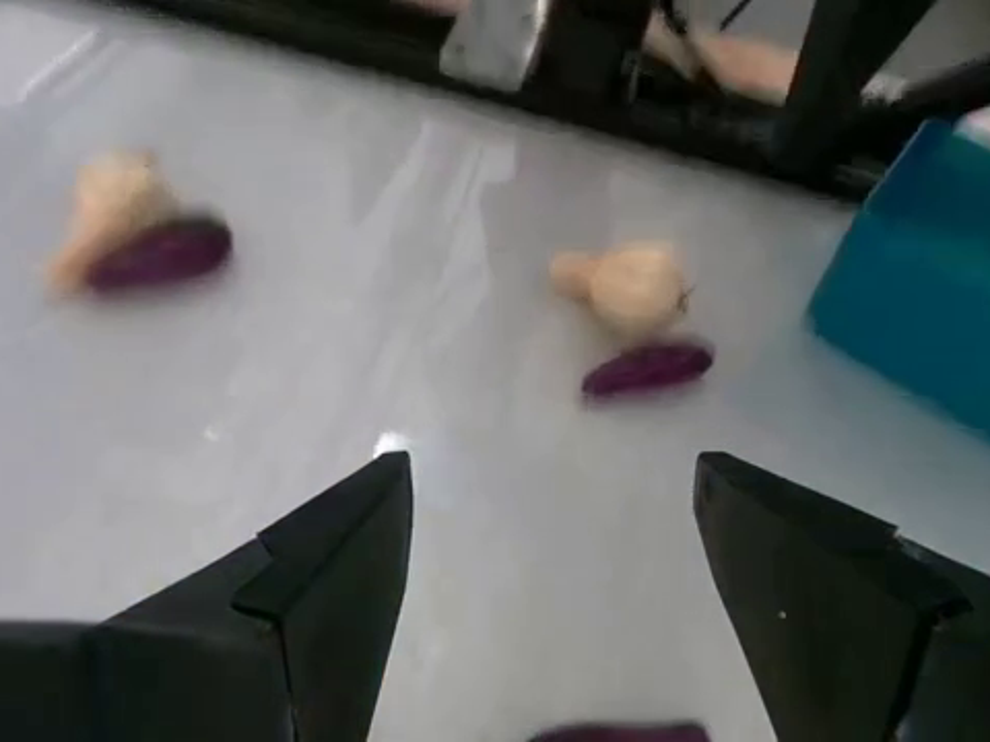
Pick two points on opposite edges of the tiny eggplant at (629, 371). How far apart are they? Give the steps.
Actual size ≈ 5.5 cm
Opposite edges: (584, 381), (709, 354)
Size in the image = √((709 − 584)² + (381 − 354)²) = 128 px
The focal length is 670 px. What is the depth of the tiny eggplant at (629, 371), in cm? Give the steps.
Depth = focal length × actual size ÷ size in the image = 670 × 5.5 ÷ 128 = 28.8 cm
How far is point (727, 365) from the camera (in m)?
0.304
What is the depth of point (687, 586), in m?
0.237
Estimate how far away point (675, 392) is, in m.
0.290
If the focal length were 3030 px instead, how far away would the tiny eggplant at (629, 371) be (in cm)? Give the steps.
Depth = focal length × actual size ÷ size in the image = 3030 × 5.5 ÷ 128 = 130.2 cm
